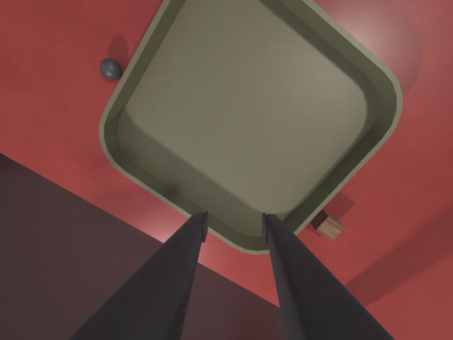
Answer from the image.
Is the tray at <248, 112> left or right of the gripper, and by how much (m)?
0.018 m right
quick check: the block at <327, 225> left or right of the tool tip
right
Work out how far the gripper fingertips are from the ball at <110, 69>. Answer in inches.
10.9 in
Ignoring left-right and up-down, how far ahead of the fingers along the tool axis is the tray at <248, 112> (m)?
0.215 m
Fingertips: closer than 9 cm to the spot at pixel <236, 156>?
nope
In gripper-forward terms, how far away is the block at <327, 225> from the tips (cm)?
19.1 cm
